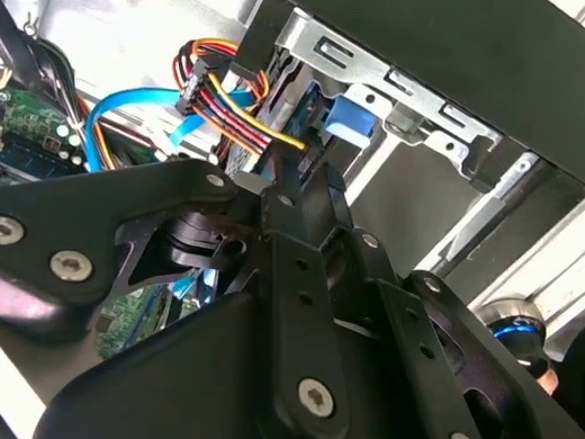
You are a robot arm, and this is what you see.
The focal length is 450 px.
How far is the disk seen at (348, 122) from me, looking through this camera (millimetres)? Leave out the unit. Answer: 157
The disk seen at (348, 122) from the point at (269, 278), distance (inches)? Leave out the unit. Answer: 3.5
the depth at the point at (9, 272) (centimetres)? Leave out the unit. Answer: 6.0
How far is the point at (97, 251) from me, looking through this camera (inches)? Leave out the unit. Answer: 2.8
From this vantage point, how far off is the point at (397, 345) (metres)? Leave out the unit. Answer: 0.085
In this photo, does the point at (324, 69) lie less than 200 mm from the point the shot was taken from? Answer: Yes
